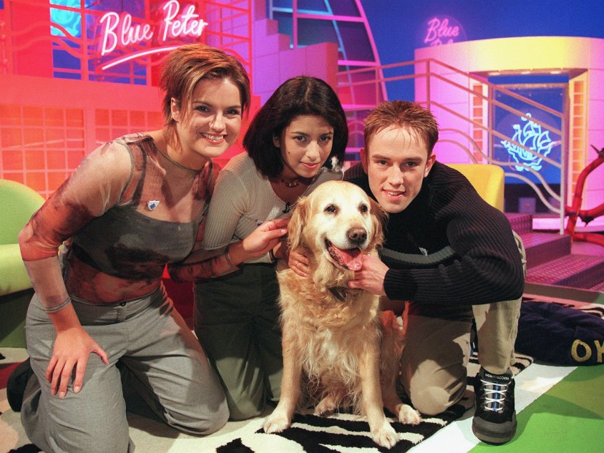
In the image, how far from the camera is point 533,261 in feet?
15.9

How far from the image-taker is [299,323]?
2034 mm

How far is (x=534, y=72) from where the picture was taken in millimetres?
8470

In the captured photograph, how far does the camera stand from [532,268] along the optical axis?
4793 mm

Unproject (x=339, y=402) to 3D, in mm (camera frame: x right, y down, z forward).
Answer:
(159, 745, 2253)

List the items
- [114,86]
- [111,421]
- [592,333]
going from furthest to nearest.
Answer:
[114,86] > [592,333] > [111,421]

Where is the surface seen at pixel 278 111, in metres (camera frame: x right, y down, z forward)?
(-0.09, -0.46, 2.14)

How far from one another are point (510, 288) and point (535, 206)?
7607 mm

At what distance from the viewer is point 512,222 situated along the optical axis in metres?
5.60

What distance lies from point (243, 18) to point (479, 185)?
6.62 meters

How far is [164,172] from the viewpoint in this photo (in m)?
1.96

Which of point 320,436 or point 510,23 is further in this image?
point 510,23

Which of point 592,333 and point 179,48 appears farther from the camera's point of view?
point 592,333

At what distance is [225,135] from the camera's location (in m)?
1.94

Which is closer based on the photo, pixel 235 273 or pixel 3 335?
pixel 235 273

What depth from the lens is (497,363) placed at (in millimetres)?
2041

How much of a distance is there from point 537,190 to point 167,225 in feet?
16.6

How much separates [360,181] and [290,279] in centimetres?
54

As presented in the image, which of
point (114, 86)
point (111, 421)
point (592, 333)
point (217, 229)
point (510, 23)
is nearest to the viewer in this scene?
point (111, 421)

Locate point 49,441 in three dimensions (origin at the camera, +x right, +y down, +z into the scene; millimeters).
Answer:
(-877, 747, 1865)

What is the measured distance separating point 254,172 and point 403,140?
2.10 feet

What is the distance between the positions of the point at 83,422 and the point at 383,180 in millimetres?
1364

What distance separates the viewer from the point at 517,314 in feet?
6.93
